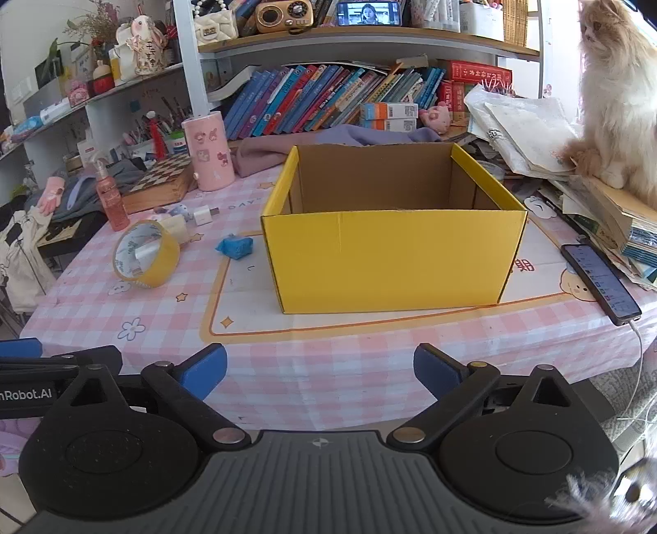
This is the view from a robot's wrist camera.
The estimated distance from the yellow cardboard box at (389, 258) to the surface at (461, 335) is 0.107 m.
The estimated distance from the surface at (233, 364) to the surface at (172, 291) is 0.148 m.
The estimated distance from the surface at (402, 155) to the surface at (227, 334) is 0.335 m.
